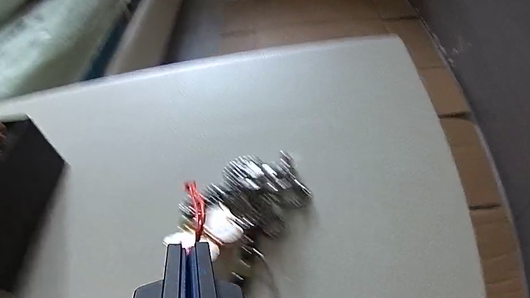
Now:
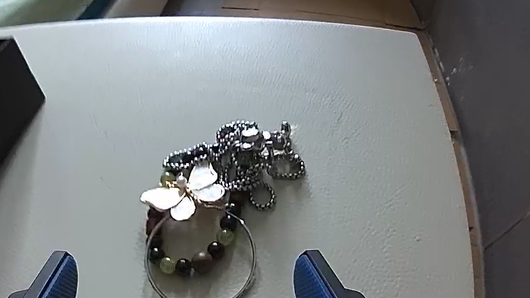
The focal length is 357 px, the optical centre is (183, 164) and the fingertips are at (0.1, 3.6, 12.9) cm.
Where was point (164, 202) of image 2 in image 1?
[187, 242]
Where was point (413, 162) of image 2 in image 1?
[409, 164]
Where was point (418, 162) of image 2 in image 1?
[414, 164]
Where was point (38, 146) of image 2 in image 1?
[68, 210]
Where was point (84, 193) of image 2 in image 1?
[115, 247]
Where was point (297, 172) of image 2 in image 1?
[303, 200]
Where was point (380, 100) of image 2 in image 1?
[371, 111]
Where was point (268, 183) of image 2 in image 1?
[278, 214]
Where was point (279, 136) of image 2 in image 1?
[283, 168]
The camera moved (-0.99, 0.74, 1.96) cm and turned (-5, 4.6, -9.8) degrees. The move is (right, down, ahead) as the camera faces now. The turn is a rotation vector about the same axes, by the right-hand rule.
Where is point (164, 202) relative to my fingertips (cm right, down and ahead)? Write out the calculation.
In image 1: (187, 242)
Lens distortion: small
Corrected for the turn = (187, 242) rotated by (5, -4.6, 9.8) degrees = (148, 207)
Shift in x = 148 - 164 = -16 px
Pixels from centre = 148 - 183 = -35 px
Depth = (focal length * move right - pixels from centre * move ahead) / shift = (357 * (-0.99) - (-35) * 1.96) / (-16) = (-353.43 - (-68.6)) / (-16) = -284.83 / (-16) = 17.8 cm
Right of the camera = (x - centre x) * depth / focal length = (164 - 183) * 17.8 / 357 = -0.9 cm
Down from the camera = (y - centre y) * depth / focal length = (202 - 164) * 17.8 / 357 = 1.9 cm
From the fingertips = (right, down, depth) - fingertips = (-0.9, 1.9, 17.8) - (0.1, 3.6, 12.9) = (-1.0, -1.7, 4.9) cm
Is that point where the fingertips would close? no
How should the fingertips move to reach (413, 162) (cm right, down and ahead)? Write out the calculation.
In image 1: (409, 164)
Lens distortion: significant, but it mostly cancels in the depth
Corrected for the turn = (409, 164) rotated by (5, -4.6, 9.8) degrees = (370, 168)
Shift in x = 370 - 413 = -43 px
Pixels from centre = 370 - 183 = 187 px
Depth = (focal length * move right - pixels from centre * move ahead) / shift = (357 * (-0.99) - 187 * 1.96) / (-43) = (-353.43 - 366.52) / (-43) = -719.95 / (-43) = 16.7 cm
Right of the camera: about 12.7 cm
Down from the camera: about -0.1 cm
From the fingertips = (right, down, depth) - fingertips = (12.7, -0.1, 16.7) - (0.1, 3.6, 12.9) = (12.6, -3.7, 3.8) cm
Is that point where the fingertips would close? no
